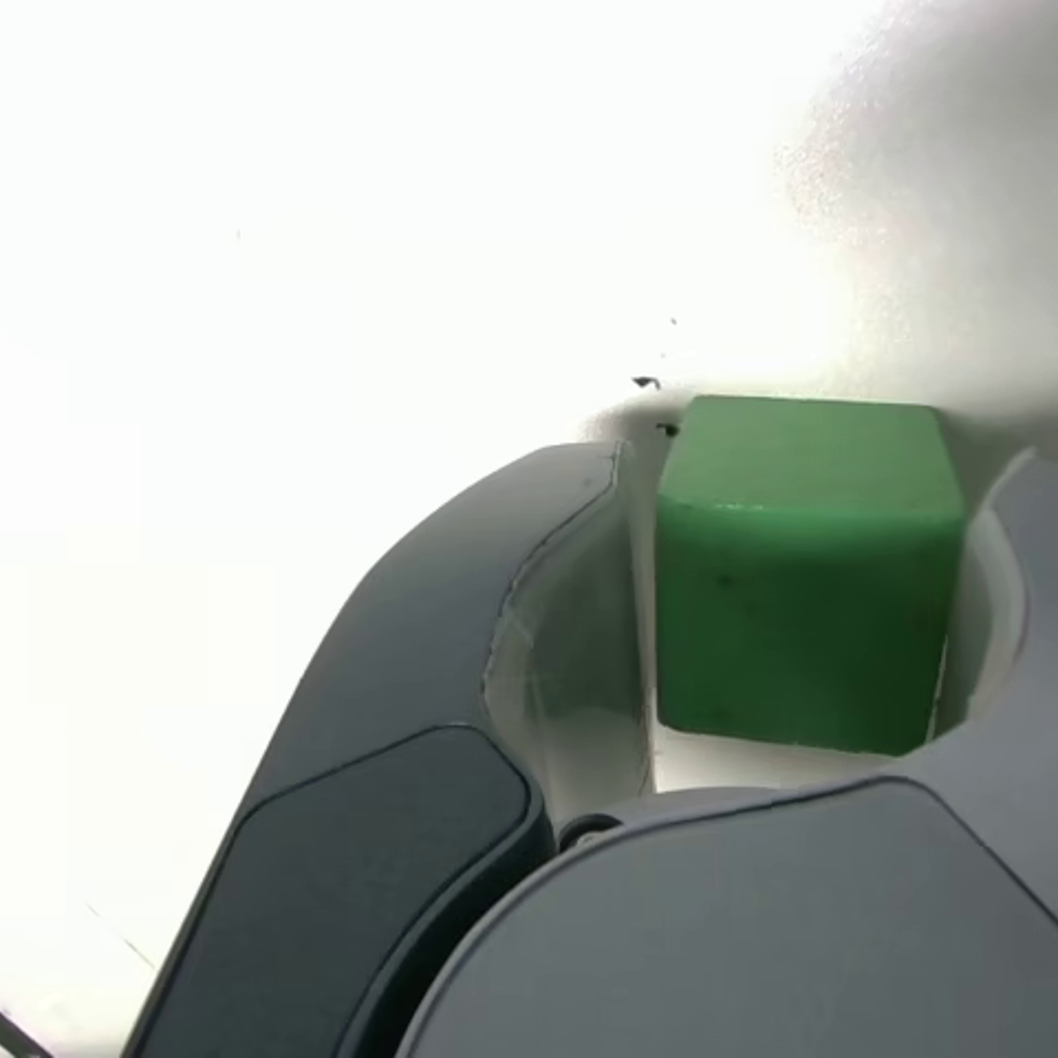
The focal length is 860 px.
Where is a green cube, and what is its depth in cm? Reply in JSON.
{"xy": [807, 560], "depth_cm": 11.0}
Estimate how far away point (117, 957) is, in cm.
27.8
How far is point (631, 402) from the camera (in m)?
0.15
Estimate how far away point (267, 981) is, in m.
0.06
